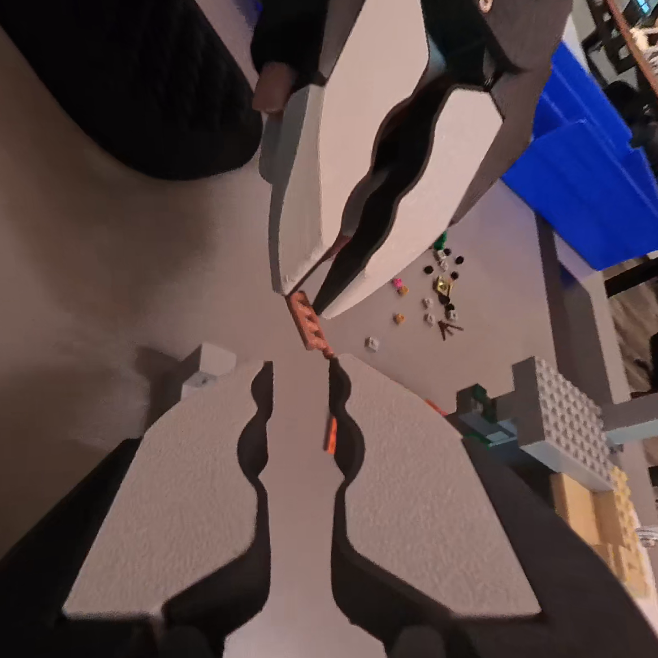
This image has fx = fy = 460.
the surface at (126,620) depth (from camera): 5.5 centimetres.
more distant: the surface at (385,624) or the surface at (115,250): The surface at (115,250).
closest to lens, the surface at (320,307) or the surface at (176,102): The surface at (320,307).
